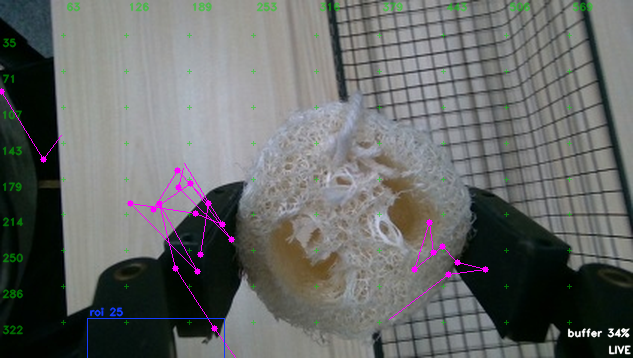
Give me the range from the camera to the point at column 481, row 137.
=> 25.7 cm.
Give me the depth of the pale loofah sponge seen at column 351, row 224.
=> 7.0 cm.
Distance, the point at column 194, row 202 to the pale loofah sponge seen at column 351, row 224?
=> 22.4 cm.
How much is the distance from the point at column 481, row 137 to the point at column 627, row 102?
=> 11.6 cm.
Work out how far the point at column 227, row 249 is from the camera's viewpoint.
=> 7.6 cm.
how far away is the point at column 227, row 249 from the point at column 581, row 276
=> 7.2 cm.
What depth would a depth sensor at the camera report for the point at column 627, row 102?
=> 25.3 cm.
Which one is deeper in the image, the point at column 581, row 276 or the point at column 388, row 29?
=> The point at column 388, row 29.
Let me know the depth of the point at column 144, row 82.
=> 28.0 cm.
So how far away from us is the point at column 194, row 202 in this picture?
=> 26.7 cm.
